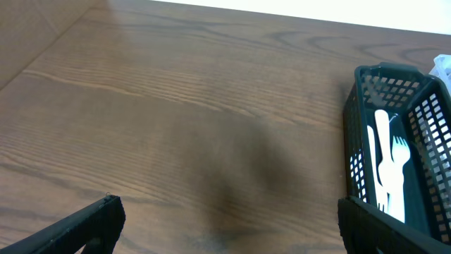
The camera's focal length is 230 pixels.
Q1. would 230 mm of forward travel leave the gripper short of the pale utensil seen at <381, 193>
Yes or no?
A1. No.

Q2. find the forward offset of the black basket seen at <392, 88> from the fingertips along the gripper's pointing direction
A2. 296 mm.

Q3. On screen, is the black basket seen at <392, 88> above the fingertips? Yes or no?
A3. Yes.

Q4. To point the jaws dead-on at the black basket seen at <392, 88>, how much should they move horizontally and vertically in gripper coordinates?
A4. Right by 273 mm, then down by 36 mm.

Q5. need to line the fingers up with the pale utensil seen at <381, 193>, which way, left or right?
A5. Right.

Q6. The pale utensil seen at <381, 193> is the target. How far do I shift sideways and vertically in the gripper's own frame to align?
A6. Right by 222 mm, then down by 157 mm.

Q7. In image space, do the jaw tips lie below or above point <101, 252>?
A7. Above.

